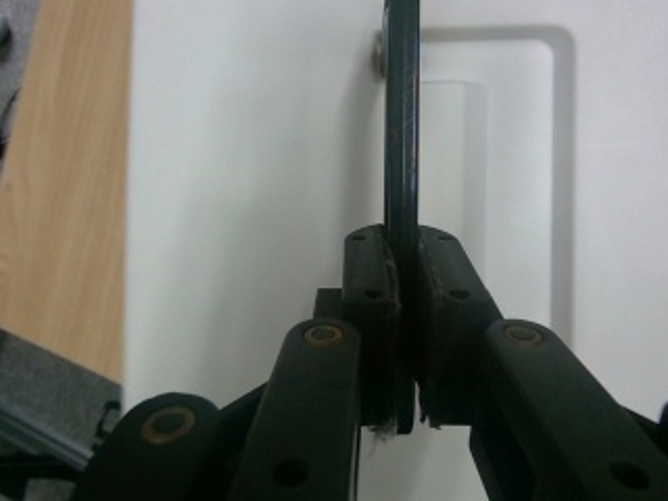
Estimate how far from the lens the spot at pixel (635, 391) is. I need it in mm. I'd say 253 millimeters.
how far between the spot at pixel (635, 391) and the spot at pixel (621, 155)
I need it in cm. The distance is about 13.7 centimeters.
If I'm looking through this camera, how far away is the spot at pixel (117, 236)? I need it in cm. Close to 35.8 centimeters.
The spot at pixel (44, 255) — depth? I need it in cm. 38.1 centimeters, roughly.
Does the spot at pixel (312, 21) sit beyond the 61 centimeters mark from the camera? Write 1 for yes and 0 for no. 0
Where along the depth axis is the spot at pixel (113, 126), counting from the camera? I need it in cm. About 36.0 centimeters.
